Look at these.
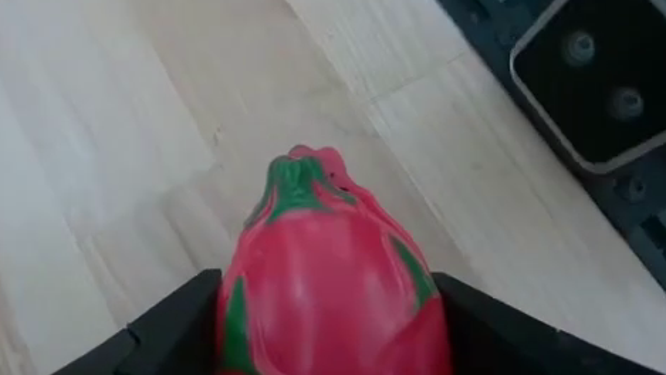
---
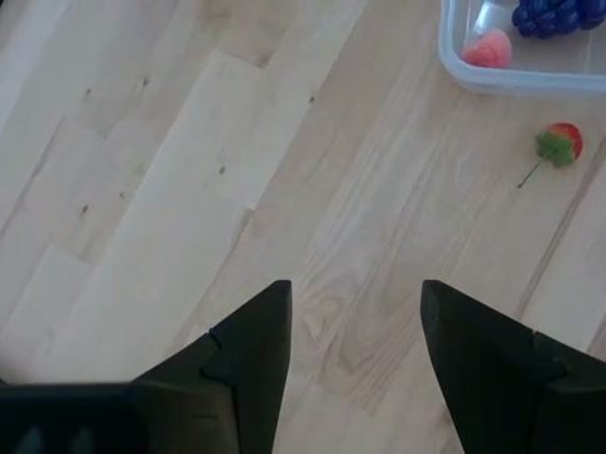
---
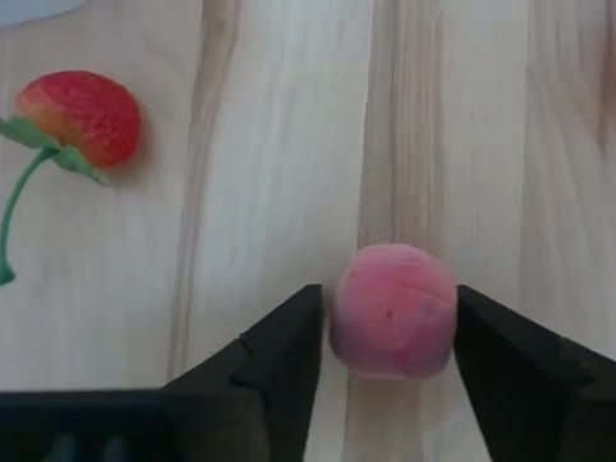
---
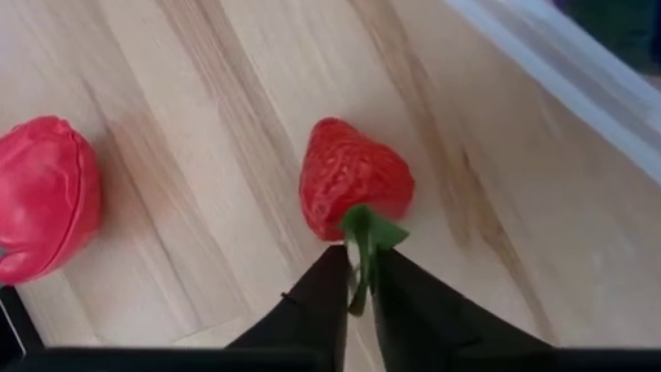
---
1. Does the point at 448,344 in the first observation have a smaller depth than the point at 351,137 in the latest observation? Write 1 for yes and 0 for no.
1
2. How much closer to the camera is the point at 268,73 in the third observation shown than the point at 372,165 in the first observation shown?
26 millimeters
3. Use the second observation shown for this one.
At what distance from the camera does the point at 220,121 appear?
roughly 313 millimeters
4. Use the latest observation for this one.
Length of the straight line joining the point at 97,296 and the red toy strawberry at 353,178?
roughly 148 millimeters
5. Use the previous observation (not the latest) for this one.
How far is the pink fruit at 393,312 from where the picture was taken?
roughly 87 millimeters
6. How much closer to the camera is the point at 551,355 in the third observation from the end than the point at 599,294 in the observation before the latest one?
48 millimeters
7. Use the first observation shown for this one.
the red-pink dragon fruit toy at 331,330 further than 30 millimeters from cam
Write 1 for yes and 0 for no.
1
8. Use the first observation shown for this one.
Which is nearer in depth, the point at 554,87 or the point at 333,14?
the point at 554,87
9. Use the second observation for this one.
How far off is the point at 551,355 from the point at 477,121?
roughly 241 millimeters
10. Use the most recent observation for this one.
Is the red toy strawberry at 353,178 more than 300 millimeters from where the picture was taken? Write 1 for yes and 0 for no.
0
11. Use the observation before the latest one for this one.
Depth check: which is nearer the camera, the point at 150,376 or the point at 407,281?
the point at 407,281
